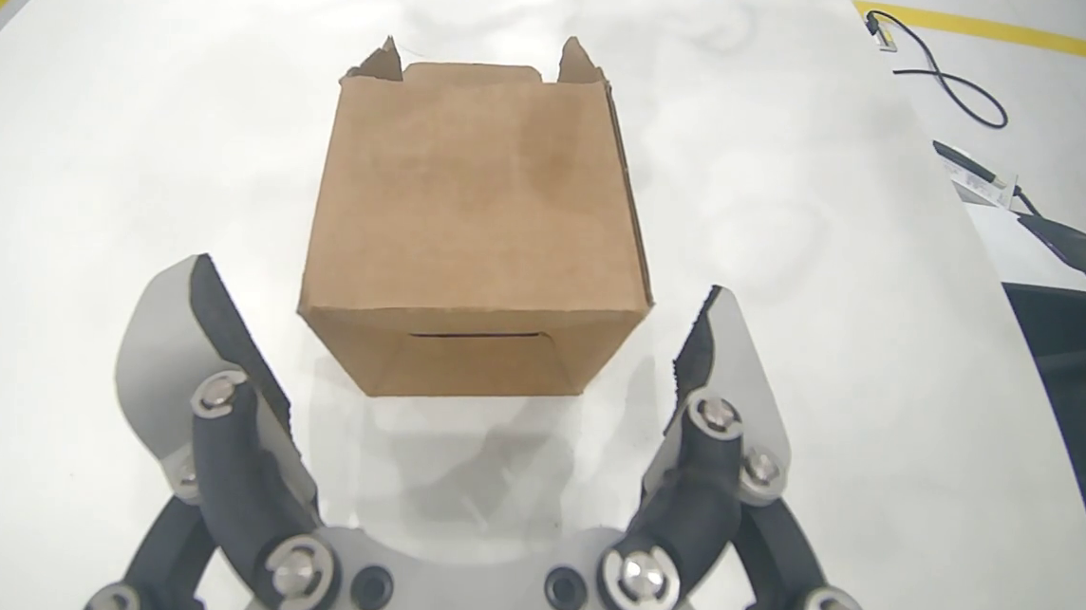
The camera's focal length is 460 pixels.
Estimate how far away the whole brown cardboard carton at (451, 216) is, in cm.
11.3
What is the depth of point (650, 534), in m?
0.062
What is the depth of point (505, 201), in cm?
11.4
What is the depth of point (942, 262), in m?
0.203
